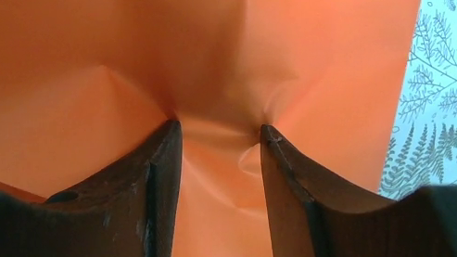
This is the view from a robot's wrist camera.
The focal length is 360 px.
Query: If this image were displayed mirrored, would the part of the fern-print cloth at pixel (451, 138) show up on the right or left half?
Result: left
Query: Which side of the photo is the fern-print cloth at pixel (451, 138) not on, left or right?
Result: left
